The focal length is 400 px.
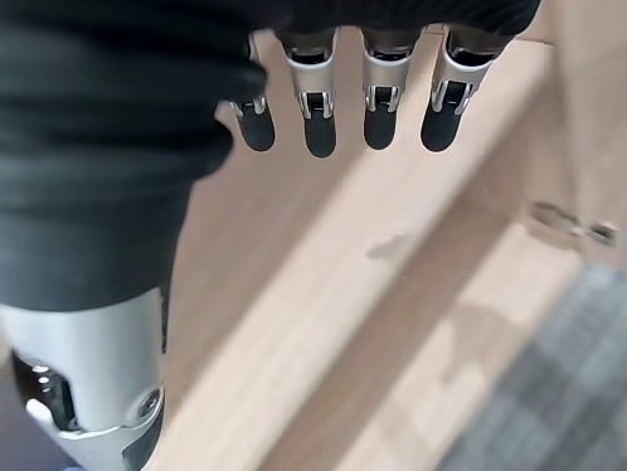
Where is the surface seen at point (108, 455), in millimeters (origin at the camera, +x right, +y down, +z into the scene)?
(-48, 51, 92)

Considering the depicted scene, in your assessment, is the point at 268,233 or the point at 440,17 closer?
the point at 440,17

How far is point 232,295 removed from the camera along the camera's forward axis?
0.419 m

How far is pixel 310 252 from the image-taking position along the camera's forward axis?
386 millimetres

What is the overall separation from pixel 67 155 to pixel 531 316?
2.216 feet

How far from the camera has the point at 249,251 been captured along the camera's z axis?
433 mm

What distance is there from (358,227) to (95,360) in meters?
0.307

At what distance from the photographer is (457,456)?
63.5 centimetres

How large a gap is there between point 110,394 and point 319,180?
0.349m

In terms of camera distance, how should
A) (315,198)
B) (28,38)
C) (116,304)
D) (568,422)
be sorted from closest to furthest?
(28,38)
(116,304)
(315,198)
(568,422)

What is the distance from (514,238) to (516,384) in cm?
23.0

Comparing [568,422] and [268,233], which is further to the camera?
[568,422]

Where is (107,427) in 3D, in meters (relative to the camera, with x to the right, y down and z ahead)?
(-0.044, 0.041, 0.084)

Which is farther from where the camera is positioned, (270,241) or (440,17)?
(270,241)

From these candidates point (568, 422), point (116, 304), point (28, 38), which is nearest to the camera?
point (28, 38)

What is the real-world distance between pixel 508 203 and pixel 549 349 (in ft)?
0.810

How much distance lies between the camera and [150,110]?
53 millimetres

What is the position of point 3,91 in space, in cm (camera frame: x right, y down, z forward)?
(-3.6, -1.7, 4.5)

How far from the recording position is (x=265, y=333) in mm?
376

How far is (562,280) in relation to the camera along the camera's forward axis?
1.969 feet

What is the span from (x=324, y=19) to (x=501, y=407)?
699mm

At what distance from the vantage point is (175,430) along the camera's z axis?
1.270ft

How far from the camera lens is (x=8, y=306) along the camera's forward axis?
0.209ft
